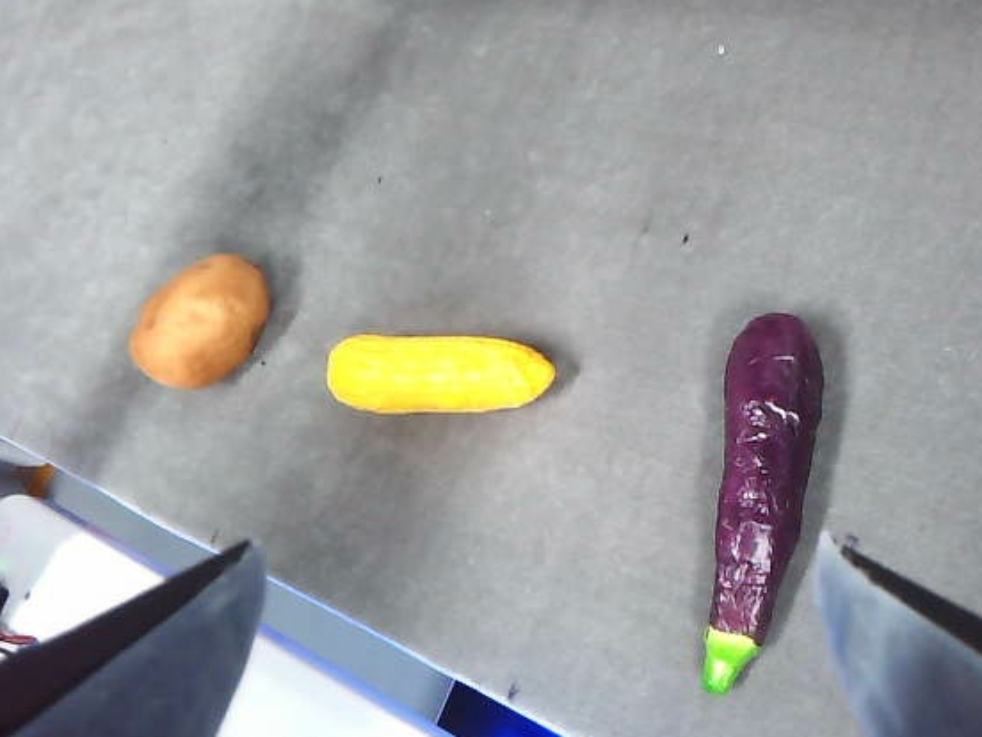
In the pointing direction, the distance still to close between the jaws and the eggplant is nineteen centimetres.
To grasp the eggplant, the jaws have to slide right.
